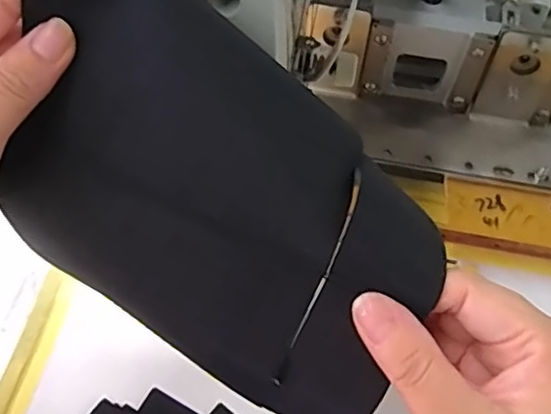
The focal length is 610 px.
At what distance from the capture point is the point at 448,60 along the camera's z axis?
17.44 inches

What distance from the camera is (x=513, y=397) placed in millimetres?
202

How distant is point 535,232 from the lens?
0.437 meters

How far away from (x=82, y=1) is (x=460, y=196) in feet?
1.073

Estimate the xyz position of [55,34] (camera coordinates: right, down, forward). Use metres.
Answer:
(-0.078, -0.061, 0.208)

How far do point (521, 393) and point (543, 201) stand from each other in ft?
0.919

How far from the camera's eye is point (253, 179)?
0.241 m

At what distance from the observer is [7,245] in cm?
42.9

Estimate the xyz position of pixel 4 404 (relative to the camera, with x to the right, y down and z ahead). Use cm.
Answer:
(-16.9, 12.1, 38.9)

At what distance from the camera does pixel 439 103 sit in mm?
486

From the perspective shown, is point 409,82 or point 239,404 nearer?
point 239,404

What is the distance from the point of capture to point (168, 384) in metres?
0.400

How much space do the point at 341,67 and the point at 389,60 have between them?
0.390 feet

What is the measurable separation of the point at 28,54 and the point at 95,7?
2.8 cm

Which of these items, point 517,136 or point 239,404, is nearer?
point 239,404

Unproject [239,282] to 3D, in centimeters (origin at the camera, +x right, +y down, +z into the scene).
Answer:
(-1.5, 3.0, 25.6)

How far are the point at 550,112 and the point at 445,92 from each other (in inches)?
3.13

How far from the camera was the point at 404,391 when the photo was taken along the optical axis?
0.665 feet

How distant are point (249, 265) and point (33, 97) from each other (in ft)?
0.350

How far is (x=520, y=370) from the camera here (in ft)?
0.668
